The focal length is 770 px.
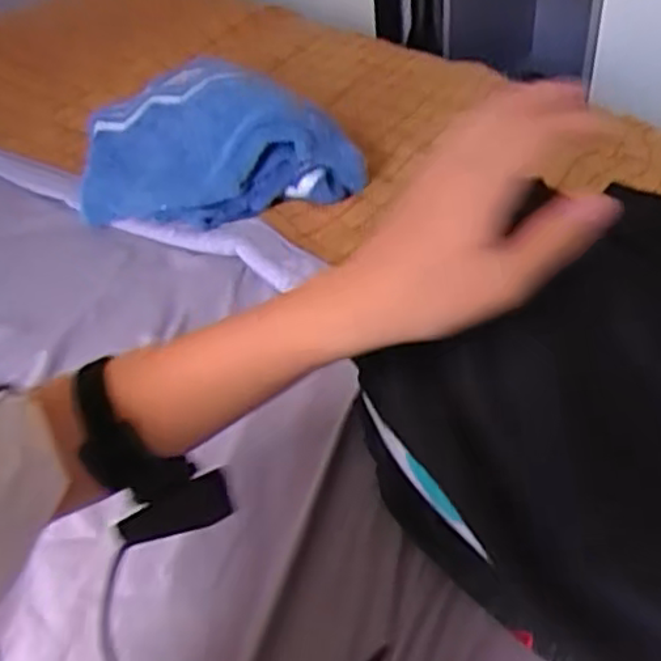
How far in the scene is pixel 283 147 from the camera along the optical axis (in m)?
0.929

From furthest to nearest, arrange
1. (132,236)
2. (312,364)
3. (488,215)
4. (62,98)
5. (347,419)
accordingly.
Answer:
(62,98), (132,236), (347,419), (312,364), (488,215)

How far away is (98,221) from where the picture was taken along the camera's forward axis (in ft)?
3.304

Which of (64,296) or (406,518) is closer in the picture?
(406,518)

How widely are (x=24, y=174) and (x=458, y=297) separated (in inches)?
35.71

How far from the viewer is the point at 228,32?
1.445m

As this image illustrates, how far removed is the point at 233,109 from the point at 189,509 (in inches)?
26.04

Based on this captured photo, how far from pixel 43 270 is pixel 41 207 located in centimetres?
13.6

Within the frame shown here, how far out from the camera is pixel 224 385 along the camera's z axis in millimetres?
426

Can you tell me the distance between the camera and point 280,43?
133.7 centimetres

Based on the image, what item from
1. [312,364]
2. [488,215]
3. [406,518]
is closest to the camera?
[488,215]

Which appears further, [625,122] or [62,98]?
[62,98]

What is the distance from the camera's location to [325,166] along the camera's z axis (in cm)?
95.9

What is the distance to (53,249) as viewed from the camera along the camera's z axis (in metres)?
0.996

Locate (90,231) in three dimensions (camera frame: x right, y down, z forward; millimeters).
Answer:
(-311, -129, 1009)

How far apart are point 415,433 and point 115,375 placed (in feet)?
0.667

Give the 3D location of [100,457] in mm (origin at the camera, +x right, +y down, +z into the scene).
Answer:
(-128, 71, 429)

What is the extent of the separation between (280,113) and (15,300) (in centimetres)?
38.7

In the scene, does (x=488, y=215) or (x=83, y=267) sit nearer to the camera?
(x=488, y=215)

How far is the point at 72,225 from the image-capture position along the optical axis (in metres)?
1.021

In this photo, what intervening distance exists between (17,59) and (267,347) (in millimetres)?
1221

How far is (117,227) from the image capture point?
994 millimetres

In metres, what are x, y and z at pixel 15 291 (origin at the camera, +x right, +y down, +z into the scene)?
(-0.382, -0.047, 0.940)
